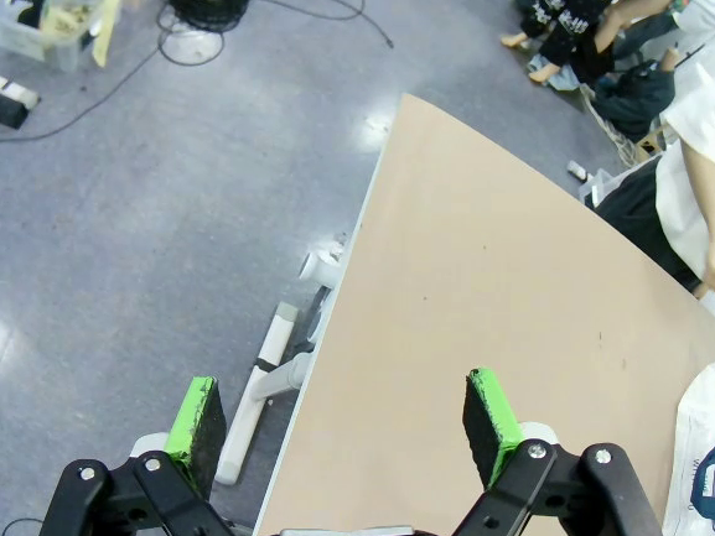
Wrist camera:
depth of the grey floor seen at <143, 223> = 119.7 cm.
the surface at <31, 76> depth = 116.2 cm.
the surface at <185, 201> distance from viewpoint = 126.9 cm.
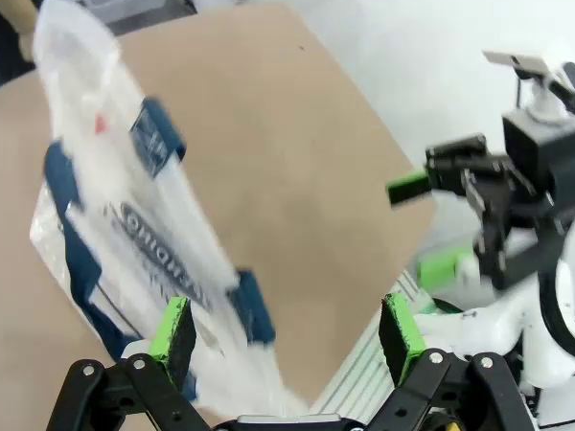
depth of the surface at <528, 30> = 65.5 cm.
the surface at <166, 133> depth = 18.9 cm.
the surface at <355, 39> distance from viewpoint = 116.7 cm.
